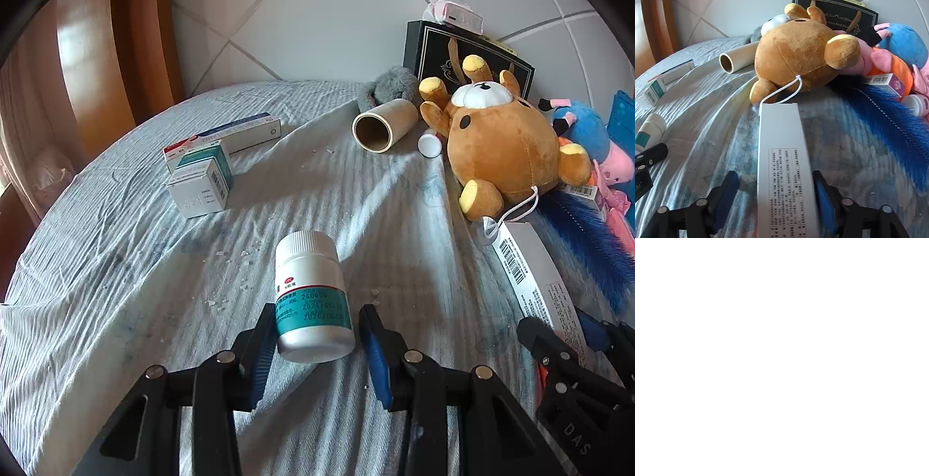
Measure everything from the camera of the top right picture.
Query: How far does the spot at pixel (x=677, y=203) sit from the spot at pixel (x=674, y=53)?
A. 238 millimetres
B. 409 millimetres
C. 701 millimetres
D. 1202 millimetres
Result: C
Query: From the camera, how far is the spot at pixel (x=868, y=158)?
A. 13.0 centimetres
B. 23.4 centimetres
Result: A
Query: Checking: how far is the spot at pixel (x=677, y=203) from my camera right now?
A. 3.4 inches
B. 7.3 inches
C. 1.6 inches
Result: A
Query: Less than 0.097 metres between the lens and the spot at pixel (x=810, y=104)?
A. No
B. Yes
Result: A
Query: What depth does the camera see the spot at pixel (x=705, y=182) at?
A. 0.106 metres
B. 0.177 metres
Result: A
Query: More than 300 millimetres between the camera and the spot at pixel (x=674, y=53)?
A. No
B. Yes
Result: B
